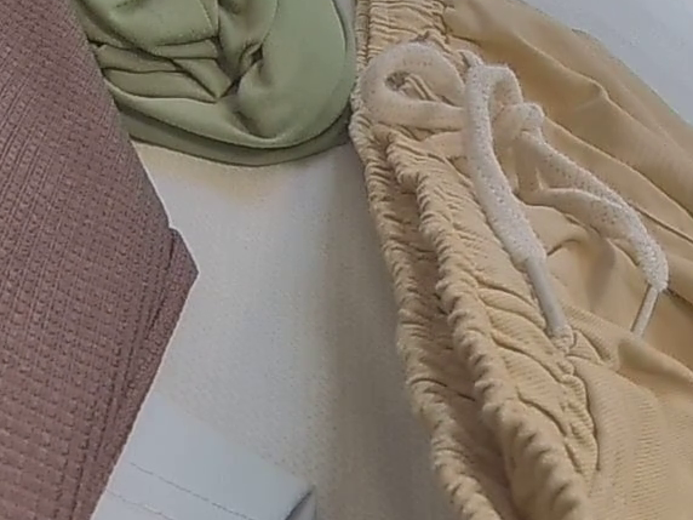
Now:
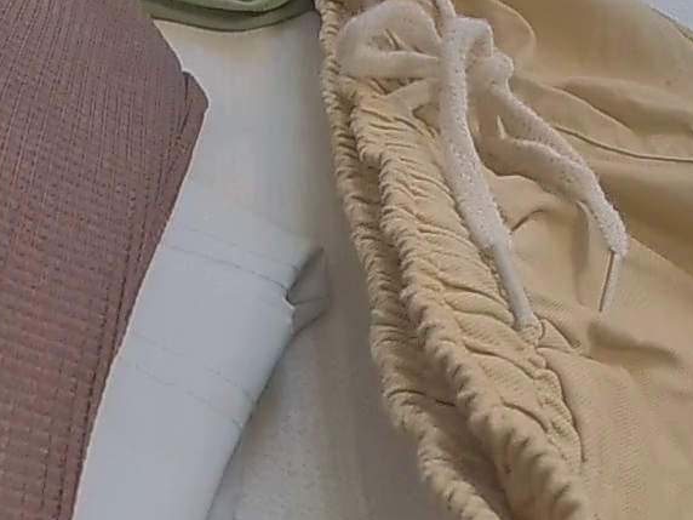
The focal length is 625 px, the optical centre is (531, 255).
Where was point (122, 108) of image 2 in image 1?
[78, 301]
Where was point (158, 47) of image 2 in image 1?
[142, 202]
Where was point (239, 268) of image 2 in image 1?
out of view
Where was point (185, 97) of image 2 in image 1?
[169, 271]
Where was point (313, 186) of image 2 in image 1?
[316, 388]
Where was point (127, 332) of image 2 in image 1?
out of view
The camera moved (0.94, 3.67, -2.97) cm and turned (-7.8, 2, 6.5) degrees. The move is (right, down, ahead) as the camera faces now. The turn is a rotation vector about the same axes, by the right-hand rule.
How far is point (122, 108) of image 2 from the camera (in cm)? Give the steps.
Match in image 1: (78, 301)
Lens distortion: too large to triangulate
Estimated depth ≈ 12.0 cm
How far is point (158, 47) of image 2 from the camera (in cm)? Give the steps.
Match in image 1: (142, 202)
Lens distortion: too large to triangulate
Estimated depth ≈ 14.3 cm
